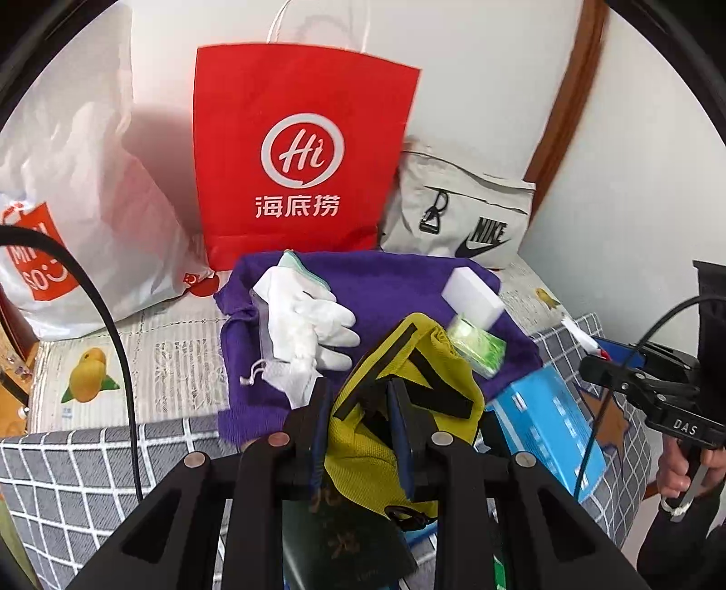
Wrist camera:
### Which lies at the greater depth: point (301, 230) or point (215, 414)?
point (301, 230)

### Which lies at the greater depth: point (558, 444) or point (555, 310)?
point (555, 310)

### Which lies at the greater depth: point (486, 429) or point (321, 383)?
point (486, 429)

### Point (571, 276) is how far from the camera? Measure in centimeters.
56.0

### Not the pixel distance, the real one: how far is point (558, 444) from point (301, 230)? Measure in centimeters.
36.8

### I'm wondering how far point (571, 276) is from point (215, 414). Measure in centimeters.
78.3

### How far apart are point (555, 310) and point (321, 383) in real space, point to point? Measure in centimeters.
53.2

